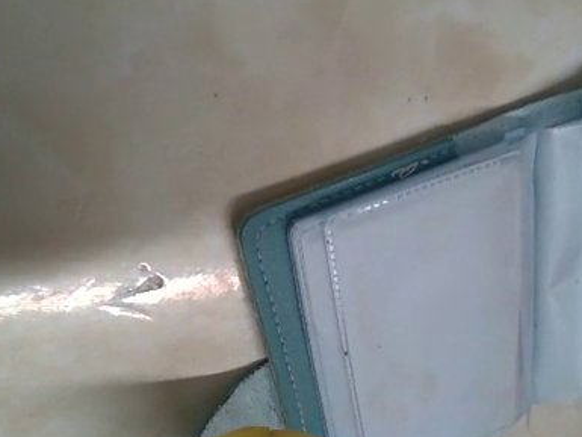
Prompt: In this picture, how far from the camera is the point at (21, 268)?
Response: Close to 0.114 m.

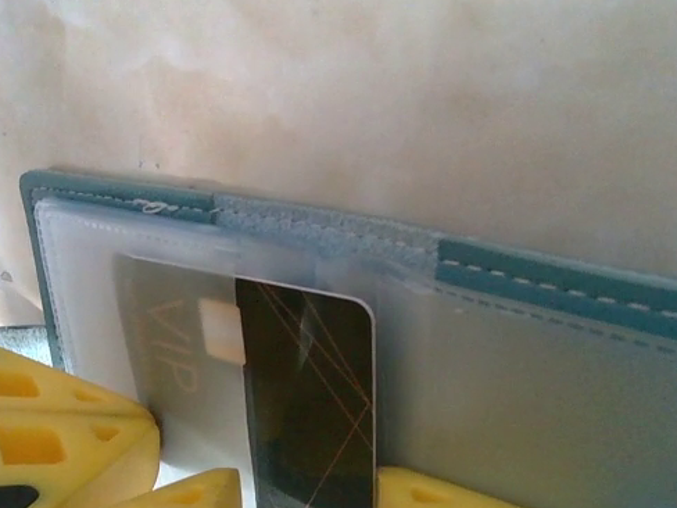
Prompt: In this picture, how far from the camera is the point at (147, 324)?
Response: Close to 0.106 m.

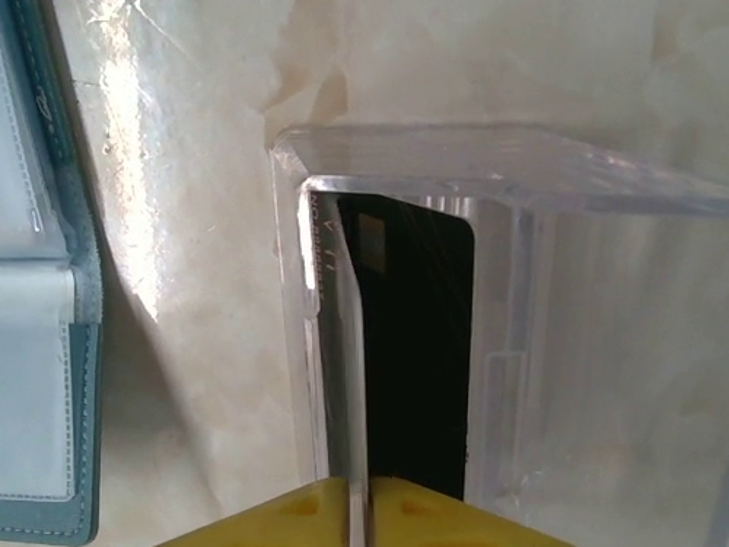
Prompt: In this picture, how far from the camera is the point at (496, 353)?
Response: Close to 0.145 m.

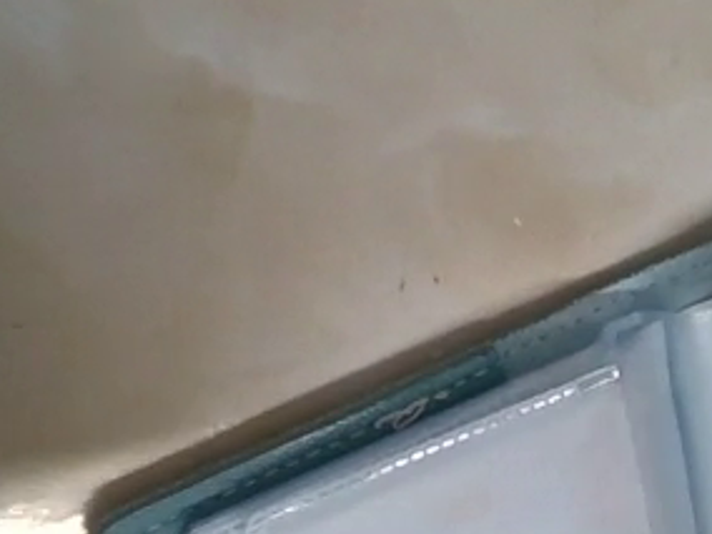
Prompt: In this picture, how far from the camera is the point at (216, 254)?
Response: Close to 0.118 m.

